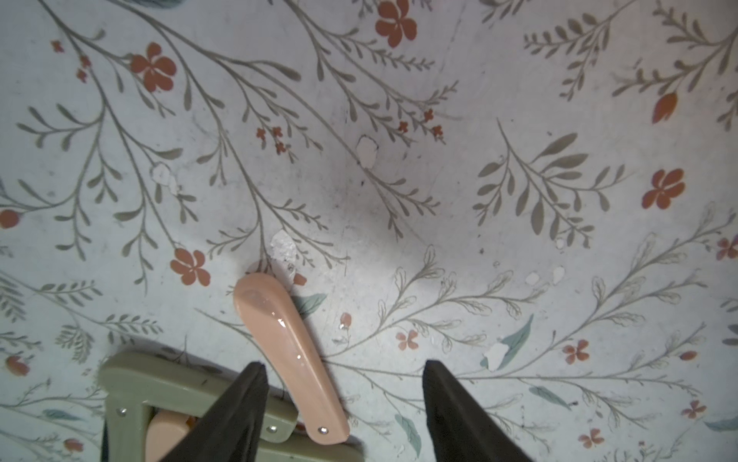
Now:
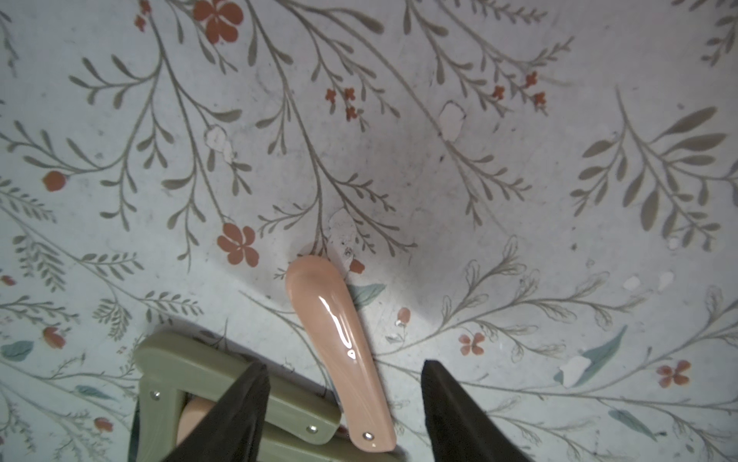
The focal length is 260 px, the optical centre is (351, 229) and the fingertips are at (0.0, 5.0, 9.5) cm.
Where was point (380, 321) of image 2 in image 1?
[326, 326]
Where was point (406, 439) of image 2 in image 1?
[360, 429]
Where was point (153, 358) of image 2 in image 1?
[118, 377]
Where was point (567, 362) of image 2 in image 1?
[489, 349]
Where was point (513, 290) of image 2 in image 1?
[436, 291]
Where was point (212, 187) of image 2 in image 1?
[161, 217]
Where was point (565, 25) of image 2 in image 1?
[450, 71]
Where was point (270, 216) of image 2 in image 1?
[217, 240]
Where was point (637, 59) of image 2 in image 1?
[510, 97]
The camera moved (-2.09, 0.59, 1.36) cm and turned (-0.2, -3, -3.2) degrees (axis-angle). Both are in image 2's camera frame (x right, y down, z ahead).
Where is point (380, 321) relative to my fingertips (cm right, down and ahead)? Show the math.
Match in image 1: (326, 326)
Lens distortion: small
With the camera's turn undone = (326, 326) rotated by (0.2, 3, 3.2) degrees = (334, 323)
Disparity in x = 334 − 380 = -46 px
Pixels from centre = 334 − 351 = -17 px
Depth = (focal length × move right − pixels from centre × move ahead) ÷ disparity = (260 × (-2.09) − (-17) × 1.36) ÷ (-46) = (-543.4 − (-23.12)) ÷ (-46) = -520.28 ÷ (-46) = 11.3 cm
Right of the camera ≈ 1.3 cm
Down from the camera ≈ 3.7 cm
From the fingertips = (right, down, depth) − fingertips = (1.3, 3.7, 11.3) − (0.0, 5.0, 9.5) = (1.3, -1.3, 1.8) cm
Between the fingers? no
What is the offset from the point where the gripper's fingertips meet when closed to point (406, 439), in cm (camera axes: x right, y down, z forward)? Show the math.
Match in image 1: (360, 429)
Lens distortion: small
With the camera's turn undone = (360, 429) rotated by (0.2, 3, 3.2) degrees = (362, 429)
Disparity in x = 362 − 406 = -44 px
Pixels from centre = 362 − 351 = 11 px
Depth = (focal length × move right − pixels from centre × move ahead) ÷ disparity = (260 × (-2.09) − 11 × 1.36) ÷ (-44) = (-543.4 − 14.96) ÷ (-44) = -558.36 ÷ (-44) = 12.7 cm
Right of the camera ≈ 2.7 cm
Down from the camera ≈ 9.6 cm
From the fingertips = (right, down, depth) − fingertips = (2.7, 9.6, 12.7) − (0.0, 5.0, 9.5) = (2.7, 4.6, 3.2) cm
Between the fingers? no
